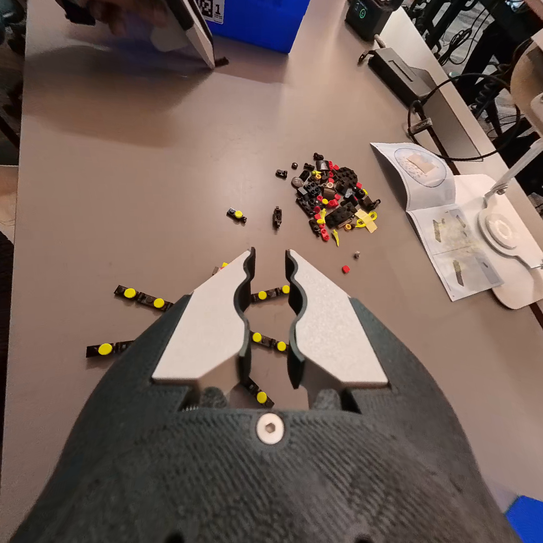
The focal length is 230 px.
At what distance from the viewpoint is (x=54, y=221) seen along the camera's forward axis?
197mm

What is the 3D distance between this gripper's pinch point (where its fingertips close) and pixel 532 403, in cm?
37.5

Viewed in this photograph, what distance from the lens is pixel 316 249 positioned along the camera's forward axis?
10.38 inches

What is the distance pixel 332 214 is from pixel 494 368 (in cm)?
27.0

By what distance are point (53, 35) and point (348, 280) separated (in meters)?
0.44

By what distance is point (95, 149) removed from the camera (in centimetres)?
23.0

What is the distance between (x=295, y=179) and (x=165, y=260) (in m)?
0.18

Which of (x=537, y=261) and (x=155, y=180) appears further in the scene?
(x=537, y=261)

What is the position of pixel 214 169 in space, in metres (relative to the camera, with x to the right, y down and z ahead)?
(-0.066, -0.117, 0.262)

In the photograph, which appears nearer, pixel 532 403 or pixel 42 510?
pixel 42 510

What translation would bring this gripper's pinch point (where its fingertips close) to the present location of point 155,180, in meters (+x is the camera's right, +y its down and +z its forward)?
(-0.121, -0.081, 0.085)

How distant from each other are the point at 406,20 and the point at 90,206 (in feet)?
2.78

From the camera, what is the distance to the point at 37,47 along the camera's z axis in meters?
0.25

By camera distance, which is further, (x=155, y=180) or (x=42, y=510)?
(x=155, y=180)

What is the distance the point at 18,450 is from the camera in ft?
0.48

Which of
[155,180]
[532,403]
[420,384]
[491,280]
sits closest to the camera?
[420,384]

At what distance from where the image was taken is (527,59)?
0.830 feet

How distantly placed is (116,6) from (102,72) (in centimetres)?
6.4

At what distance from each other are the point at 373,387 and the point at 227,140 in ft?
1.00

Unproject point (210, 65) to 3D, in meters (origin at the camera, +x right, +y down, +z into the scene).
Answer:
(-0.082, -0.278, 0.307)

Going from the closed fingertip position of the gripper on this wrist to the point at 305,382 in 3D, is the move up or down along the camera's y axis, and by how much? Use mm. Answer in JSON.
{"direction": "down", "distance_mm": 51}

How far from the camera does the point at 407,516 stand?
1.53 inches

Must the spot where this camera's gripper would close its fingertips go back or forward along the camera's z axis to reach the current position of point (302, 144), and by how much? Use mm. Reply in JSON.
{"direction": "forward", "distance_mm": 165}

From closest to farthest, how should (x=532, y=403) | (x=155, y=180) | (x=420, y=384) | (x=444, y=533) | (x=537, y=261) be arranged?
(x=444, y=533) < (x=420, y=384) < (x=155, y=180) < (x=532, y=403) < (x=537, y=261)

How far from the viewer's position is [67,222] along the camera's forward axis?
0.20m

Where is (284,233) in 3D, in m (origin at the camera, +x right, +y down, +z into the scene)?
(0.015, -0.043, 0.259)

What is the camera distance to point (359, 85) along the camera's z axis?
41.2cm
